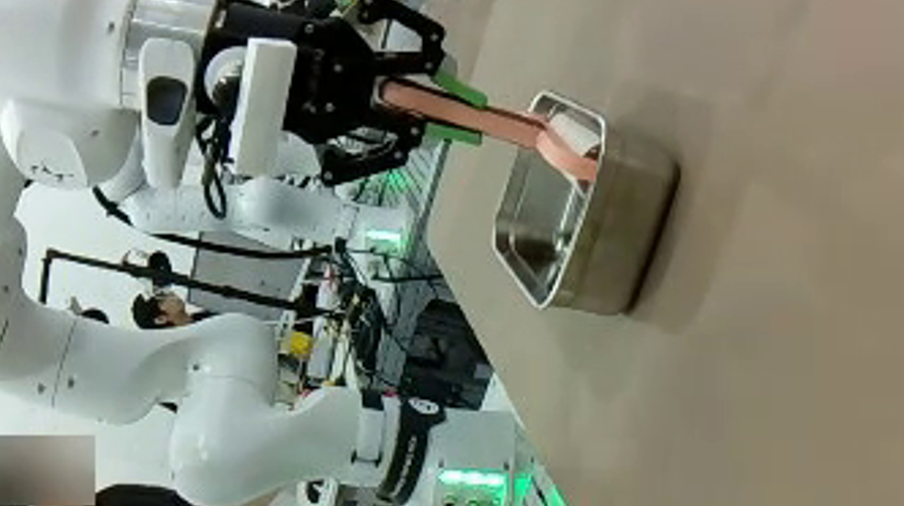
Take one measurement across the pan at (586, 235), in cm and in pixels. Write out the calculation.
True size ≈ 11.7 cm
Edge pixels: (551, 308), (612, 125)
Apparent size = sqrt((612 - 551)^2 + (308 - 125)^2) = 193 px
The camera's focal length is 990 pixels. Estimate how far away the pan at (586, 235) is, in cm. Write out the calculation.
Distance = focal length * true size / apparent size = 990 * 11.7 / 193 = 60.0 cm
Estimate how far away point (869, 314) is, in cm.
38.8
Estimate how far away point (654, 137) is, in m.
0.643
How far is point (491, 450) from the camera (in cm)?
113.6
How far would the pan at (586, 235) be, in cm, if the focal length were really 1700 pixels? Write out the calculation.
Distance = focal length * true size / apparent size = 1700 * 11.7 / 193 = 103.1 cm
